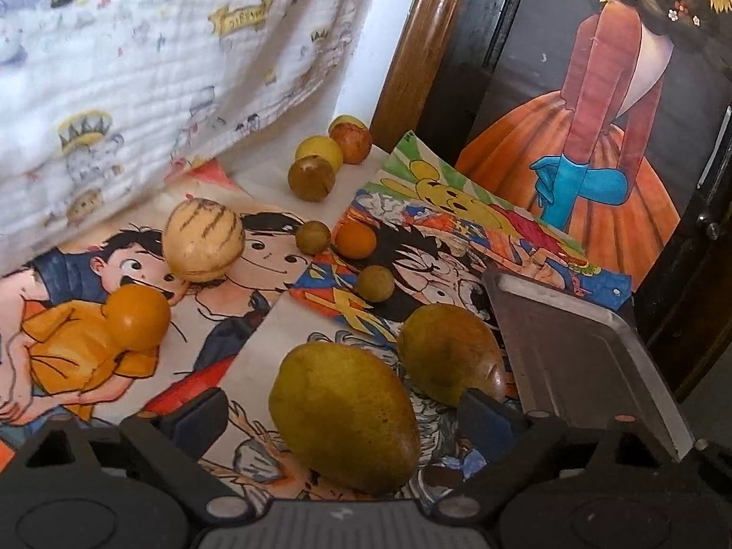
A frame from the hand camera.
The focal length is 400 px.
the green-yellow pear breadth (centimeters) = 6
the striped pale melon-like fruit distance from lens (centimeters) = 21
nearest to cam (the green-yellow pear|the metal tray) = green-yellow pear
